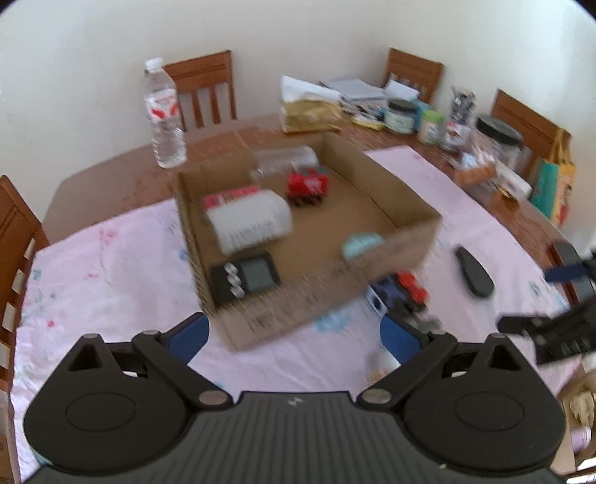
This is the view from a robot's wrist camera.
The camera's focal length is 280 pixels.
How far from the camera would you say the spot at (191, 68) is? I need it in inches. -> 37.1in
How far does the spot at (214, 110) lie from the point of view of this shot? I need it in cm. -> 111.6cm
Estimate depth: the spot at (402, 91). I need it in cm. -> 120.0cm
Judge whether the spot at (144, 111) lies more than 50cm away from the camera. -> Yep
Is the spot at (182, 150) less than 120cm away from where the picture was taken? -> Yep
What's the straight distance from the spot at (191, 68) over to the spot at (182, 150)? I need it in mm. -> 766mm
